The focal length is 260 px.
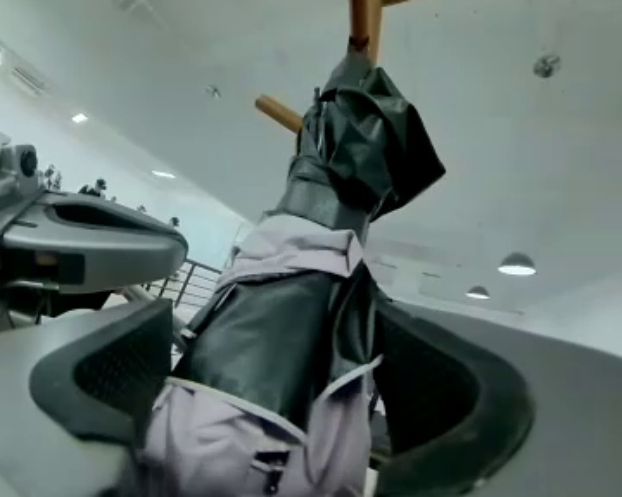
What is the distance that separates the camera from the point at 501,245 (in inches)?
184.80

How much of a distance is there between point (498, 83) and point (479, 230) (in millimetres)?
3256

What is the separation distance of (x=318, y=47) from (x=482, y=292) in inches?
247.91

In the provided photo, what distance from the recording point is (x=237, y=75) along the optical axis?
2861 millimetres

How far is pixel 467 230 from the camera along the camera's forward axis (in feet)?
16.148

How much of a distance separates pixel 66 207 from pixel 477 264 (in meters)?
6.707

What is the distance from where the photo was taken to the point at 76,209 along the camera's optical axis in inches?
5.31

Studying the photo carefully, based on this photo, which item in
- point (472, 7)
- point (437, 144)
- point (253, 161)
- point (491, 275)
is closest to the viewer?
point (472, 7)

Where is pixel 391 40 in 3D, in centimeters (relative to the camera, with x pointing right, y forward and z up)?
(84.1, 191.8, 185.7)

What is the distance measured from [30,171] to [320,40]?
9.368 feet

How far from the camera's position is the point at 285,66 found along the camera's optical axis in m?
2.555

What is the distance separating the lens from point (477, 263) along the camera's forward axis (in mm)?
5470

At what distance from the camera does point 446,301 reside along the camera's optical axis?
22.174ft

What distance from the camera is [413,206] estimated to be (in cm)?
485.7

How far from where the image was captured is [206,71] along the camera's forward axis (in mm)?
2852

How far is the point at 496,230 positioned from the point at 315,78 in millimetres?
4159

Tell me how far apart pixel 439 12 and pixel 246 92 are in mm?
2678

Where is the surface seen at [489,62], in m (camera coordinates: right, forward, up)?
(1.756, 1.838, 1.558)

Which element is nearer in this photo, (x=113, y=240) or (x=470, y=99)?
(x=113, y=240)

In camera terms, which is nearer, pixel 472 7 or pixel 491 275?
pixel 472 7

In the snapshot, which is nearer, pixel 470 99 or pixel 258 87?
pixel 470 99

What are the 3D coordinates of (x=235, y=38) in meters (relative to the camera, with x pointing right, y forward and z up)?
(-0.798, 2.231, 2.347)

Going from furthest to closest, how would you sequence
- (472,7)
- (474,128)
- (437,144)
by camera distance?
(437,144), (474,128), (472,7)
